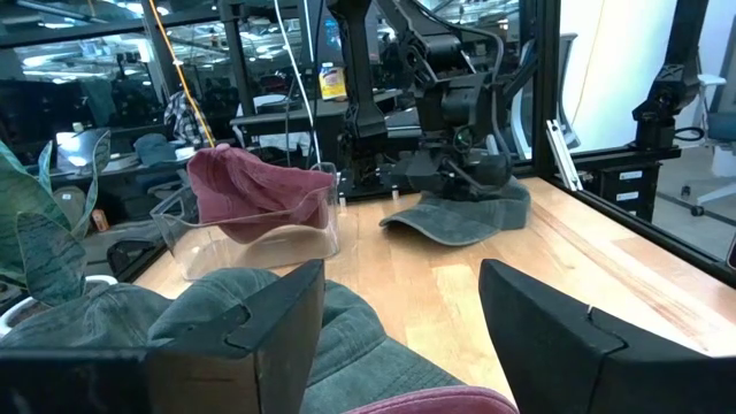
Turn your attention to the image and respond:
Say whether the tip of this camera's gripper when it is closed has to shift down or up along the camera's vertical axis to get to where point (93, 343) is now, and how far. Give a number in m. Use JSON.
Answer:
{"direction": "down", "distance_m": 0.090}

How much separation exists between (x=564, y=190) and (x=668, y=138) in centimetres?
27.5

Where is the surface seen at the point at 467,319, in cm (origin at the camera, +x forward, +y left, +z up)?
(38.5, -9.9, -11.2)

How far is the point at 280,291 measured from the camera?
8.0 cm

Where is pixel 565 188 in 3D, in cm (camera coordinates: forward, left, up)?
(71.4, -37.3, 4.4)

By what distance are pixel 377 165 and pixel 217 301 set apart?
52.0 centimetres

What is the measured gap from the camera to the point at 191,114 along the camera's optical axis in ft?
11.105

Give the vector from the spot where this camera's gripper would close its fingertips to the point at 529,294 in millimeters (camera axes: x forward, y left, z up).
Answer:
(-30, -24, 1)

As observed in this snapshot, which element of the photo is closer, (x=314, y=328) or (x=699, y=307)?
(x=314, y=328)

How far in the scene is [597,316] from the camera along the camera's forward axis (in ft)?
0.227

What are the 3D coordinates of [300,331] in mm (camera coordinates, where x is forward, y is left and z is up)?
(79, 15, -26)

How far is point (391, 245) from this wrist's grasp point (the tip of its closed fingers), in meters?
0.465

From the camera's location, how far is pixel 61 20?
11.003 ft

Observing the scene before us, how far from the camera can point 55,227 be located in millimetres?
316

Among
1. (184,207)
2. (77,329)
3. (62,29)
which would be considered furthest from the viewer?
(62,29)

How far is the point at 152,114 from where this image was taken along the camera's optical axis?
3617 mm

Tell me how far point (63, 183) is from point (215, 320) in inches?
108.19

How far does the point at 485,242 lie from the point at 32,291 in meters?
0.516

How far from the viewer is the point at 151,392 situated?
0.114ft

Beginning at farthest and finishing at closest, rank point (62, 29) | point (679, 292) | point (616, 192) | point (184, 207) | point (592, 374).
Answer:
point (62, 29) → point (616, 192) → point (184, 207) → point (679, 292) → point (592, 374)

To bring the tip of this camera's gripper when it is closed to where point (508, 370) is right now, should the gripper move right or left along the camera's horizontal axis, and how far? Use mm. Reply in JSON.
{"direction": "right", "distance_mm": 23}

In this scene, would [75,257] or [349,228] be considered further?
[349,228]

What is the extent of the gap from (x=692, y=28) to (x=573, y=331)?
2.971 ft

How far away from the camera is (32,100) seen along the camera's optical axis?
11.508 feet

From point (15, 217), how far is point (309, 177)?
29.7cm

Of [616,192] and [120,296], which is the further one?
[616,192]

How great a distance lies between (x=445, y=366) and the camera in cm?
32.8
